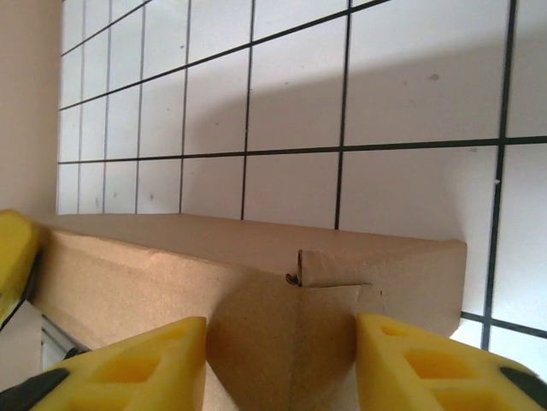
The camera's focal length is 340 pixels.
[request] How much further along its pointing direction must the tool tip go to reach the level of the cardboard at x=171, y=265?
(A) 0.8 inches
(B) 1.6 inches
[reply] (A)
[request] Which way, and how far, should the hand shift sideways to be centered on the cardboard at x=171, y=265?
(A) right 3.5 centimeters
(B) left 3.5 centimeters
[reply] (B)
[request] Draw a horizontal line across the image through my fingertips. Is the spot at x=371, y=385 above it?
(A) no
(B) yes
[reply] (A)
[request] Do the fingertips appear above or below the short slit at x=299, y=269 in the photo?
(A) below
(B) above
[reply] (A)
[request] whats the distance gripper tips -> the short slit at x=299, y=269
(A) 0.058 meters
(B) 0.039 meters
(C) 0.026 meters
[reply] (C)
